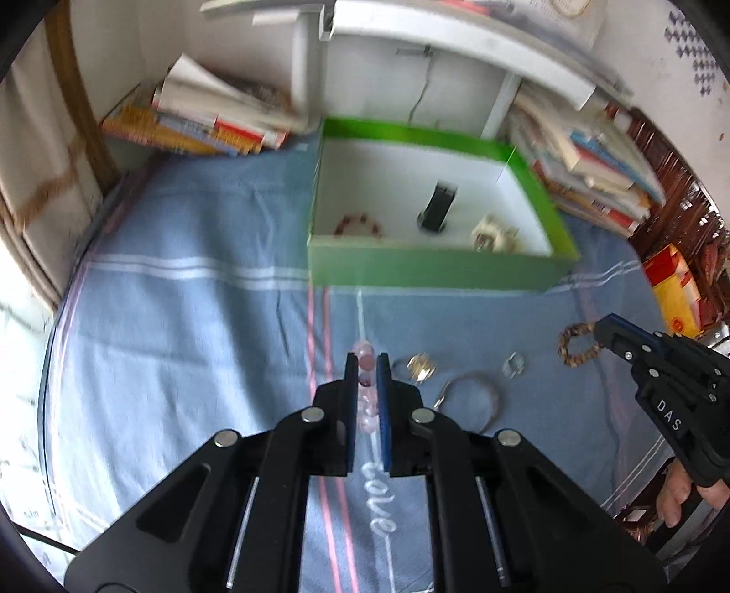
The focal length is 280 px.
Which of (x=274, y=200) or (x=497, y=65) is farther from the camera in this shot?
(x=497, y=65)

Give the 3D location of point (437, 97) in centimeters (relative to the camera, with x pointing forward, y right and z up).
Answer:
(43.6, 13.9, 37.1)

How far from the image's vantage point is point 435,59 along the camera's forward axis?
1.185ft

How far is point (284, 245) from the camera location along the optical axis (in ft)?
0.936

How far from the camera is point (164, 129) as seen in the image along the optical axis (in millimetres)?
279

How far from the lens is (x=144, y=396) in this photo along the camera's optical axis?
18.8 cm

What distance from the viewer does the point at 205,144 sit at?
0.321 meters

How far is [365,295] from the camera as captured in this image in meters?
0.270

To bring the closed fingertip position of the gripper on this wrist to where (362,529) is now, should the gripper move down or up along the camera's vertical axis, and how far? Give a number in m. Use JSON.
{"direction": "down", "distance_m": 0.157}

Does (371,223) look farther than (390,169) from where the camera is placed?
No

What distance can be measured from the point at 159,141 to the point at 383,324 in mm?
415

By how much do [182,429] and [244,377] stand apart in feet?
0.261

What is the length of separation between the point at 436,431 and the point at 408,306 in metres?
0.202

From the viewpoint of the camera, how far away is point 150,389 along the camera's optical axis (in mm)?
193

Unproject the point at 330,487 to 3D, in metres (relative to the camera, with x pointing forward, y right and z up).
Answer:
(0.181, -0.028, -0.156)

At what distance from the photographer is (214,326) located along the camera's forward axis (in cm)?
23.0

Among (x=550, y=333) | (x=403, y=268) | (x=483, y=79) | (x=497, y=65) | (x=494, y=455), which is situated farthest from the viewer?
(x=483, y=79)

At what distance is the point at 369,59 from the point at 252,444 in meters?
0.535

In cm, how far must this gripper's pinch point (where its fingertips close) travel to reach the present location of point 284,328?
13.5

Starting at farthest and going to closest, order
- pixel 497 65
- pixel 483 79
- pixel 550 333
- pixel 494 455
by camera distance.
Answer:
pixel 483 79 → pixel 497 65 → pixel 550 333 → pixel 494 455

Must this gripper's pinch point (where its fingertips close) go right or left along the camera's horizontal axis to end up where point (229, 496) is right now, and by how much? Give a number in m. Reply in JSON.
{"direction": "left", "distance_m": 0.033}

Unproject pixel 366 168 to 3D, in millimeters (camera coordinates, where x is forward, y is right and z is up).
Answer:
(358, 1, 167)

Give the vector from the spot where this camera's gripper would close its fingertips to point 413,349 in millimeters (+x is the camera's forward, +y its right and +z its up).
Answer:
(119, 44, -19)

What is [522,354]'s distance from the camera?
0.258 m

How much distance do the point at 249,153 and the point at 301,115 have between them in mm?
114

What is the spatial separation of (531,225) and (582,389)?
0.221m

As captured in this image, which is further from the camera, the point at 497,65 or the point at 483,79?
the point at 483,79
